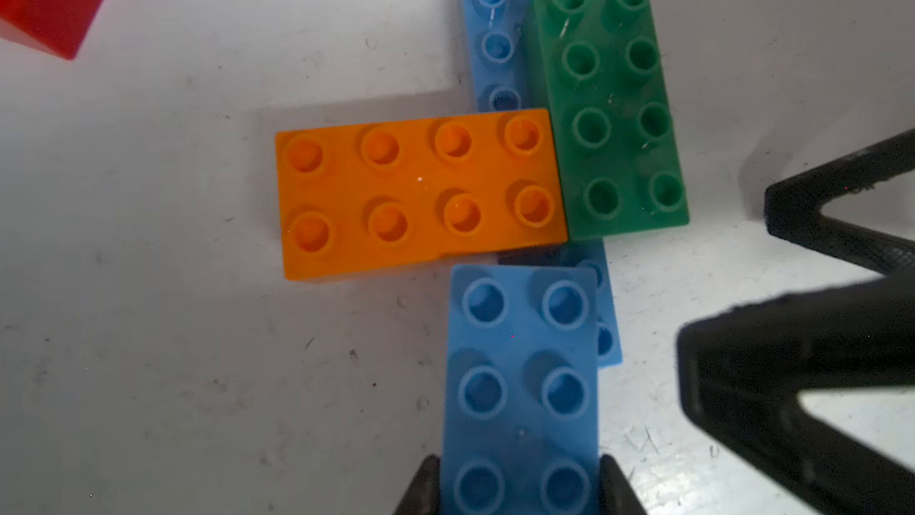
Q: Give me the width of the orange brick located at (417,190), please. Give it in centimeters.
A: 3.1 cm
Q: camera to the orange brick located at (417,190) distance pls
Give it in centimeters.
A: 9.5 cm.
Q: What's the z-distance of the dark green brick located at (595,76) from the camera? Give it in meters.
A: That's 0.105 m.
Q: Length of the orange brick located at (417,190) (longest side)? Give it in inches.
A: around 2.5 in
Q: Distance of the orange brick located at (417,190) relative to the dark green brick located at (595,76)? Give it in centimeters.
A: Estimated: 5.1 cm.
